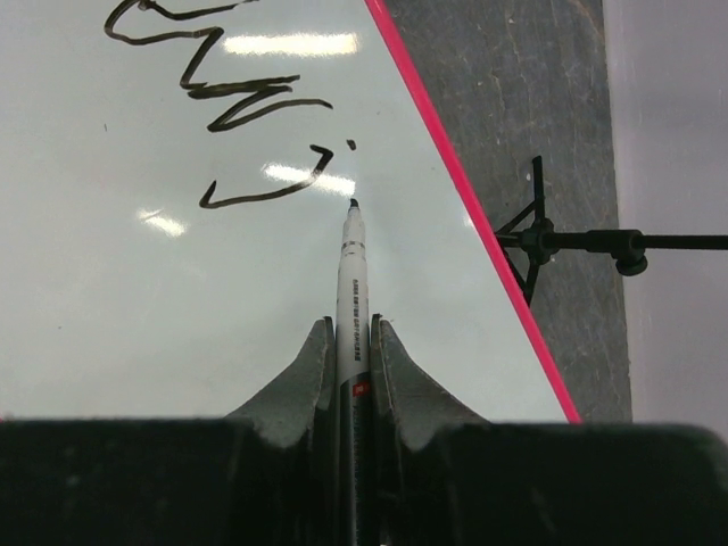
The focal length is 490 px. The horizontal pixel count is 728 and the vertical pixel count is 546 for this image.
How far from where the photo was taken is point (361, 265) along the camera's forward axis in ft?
0.528

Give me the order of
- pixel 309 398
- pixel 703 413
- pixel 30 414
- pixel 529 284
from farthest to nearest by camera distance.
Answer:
1. pixel 703 413
2. pixel 529 284
3. pixel 30 414
4. pixel 309 398

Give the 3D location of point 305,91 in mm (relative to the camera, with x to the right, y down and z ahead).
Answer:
(-23, -73, 197)

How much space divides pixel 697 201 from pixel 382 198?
504 mm

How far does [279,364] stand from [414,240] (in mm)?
95

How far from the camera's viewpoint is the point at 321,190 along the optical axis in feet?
0.694

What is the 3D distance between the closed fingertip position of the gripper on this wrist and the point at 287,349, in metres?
0.105

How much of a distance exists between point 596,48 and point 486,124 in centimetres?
19.8

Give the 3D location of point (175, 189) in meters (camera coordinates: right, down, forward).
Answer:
(-0.083, -0.037, 0.217)

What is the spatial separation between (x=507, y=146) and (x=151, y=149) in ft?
1.267

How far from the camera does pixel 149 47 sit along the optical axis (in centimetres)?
19.8

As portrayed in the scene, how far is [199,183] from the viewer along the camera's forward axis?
21.5 centimetres

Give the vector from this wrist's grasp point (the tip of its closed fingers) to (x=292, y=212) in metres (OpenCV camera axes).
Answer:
(-0.029, -0.044, 0.067)

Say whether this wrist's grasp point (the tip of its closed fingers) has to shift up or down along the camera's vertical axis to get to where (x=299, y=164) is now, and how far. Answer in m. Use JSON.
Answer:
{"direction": "up", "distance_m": 0.063}

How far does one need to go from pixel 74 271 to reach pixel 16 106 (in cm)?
7.7

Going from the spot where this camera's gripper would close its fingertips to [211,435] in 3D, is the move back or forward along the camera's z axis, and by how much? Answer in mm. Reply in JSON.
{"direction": "back", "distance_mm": 115}

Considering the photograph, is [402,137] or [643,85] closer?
[402,137]

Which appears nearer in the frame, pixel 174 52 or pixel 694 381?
pixel 174 52

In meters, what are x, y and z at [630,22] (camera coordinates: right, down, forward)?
(0.311, -0.293, 0.572)

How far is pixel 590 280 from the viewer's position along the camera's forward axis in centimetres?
58.3

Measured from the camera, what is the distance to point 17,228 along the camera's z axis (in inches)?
9.10

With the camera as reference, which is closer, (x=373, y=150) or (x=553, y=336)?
(x=373, y=150)

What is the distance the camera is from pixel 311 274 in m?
0.227

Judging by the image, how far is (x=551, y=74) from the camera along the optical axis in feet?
1.737

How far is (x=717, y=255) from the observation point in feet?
1.789

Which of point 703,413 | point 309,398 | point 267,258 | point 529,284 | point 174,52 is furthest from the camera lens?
point 703,413

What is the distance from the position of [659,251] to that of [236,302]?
0.556 m
